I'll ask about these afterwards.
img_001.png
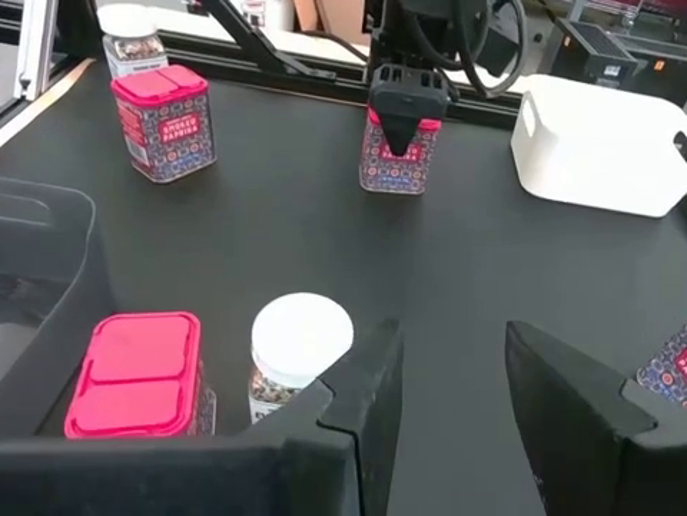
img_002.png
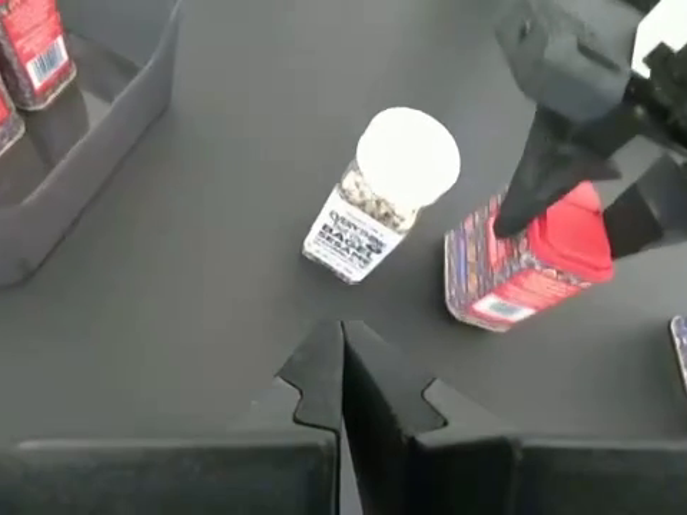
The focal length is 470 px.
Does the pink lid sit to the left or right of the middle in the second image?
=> Right.
